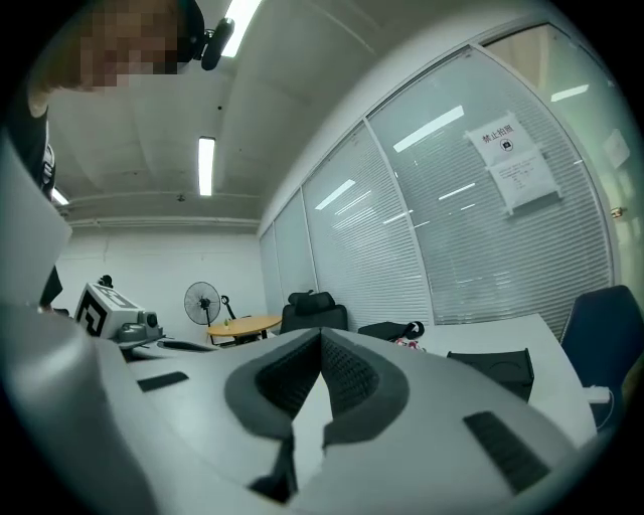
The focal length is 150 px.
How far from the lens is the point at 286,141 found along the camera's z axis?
2.25 metres

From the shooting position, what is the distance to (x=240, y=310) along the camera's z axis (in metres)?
2.97

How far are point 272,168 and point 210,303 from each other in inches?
113.43

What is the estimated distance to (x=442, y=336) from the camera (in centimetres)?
56.6

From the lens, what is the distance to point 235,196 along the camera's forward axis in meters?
2.73

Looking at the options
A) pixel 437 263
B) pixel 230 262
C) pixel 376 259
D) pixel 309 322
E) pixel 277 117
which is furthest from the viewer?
pixel 230 262

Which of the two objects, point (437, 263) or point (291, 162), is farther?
point (291, 162)

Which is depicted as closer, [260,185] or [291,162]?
[291,162]

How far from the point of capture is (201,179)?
1.77 m

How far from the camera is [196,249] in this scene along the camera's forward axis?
9.198 feet

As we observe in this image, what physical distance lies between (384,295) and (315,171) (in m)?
1.47

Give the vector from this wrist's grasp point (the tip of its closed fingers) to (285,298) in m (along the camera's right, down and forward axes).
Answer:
(-0.577, 0.629, 2.234)

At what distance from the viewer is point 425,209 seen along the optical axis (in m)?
0.76

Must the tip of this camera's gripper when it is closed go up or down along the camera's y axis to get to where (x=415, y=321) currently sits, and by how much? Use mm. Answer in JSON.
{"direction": "down", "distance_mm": 320}

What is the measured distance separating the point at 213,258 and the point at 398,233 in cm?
355.4

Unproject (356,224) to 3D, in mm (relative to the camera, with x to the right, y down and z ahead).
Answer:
(277, -245, 1174)

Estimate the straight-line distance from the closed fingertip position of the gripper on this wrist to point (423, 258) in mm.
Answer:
897

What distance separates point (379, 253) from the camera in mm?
1018

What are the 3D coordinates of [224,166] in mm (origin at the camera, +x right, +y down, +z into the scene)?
(-1924, -1774, 2461)

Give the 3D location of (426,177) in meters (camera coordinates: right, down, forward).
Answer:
(0.610, -0.458, 0.729)

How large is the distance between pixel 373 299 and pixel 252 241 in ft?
10.73

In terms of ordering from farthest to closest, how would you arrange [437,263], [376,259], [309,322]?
[309,322] > [376,259] > [437,263]

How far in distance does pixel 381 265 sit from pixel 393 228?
10.24 inches

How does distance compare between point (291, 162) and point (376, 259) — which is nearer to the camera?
point (376, 259)

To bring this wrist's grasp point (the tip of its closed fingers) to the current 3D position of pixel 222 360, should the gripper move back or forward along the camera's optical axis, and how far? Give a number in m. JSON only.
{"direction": "back", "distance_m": 0.055}

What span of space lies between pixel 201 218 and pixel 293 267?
2.29m

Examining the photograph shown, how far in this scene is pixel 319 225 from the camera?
1.57 m
